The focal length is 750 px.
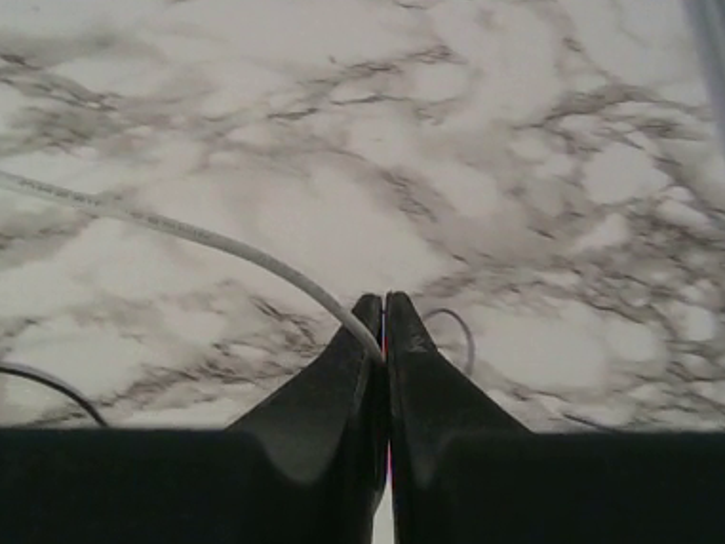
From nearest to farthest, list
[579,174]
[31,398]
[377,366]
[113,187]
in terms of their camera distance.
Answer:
1. [377,366]
2. [31,398]
3. [113,187]
4. [579,174]

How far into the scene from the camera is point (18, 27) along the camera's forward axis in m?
0.422

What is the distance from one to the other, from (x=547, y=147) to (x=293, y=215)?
0.161 metres

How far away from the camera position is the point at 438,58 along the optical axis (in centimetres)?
45.6

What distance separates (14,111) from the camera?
406 mm

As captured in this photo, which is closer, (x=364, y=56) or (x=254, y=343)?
(x=254, y=343)

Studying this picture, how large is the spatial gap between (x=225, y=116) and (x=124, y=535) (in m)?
0.409

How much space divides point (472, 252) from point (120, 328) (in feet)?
0.625

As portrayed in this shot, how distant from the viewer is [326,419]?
8.6cm

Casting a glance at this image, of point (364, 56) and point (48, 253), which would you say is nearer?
point (48, 253)

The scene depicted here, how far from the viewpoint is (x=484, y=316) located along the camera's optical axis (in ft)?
1.338

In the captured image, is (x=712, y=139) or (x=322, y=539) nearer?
(x=322, y=539)

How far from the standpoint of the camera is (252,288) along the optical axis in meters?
0.395

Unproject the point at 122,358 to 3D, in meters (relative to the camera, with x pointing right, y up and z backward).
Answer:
(-0.117, -0.042, -0.375)

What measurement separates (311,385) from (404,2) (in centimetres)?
41.4

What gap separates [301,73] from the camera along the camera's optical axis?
17.27 inches

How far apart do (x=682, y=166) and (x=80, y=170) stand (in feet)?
1.168

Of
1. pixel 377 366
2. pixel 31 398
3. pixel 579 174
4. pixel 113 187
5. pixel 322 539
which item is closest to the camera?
pixel 322 539

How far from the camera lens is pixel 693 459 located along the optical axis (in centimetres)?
3.3

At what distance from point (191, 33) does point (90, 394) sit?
213mm

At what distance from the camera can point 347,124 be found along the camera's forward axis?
17.04 inches

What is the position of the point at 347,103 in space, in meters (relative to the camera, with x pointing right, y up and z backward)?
(-0.009, 0.100, -0.437)

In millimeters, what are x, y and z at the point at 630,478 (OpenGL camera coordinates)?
(12, -9, -32)
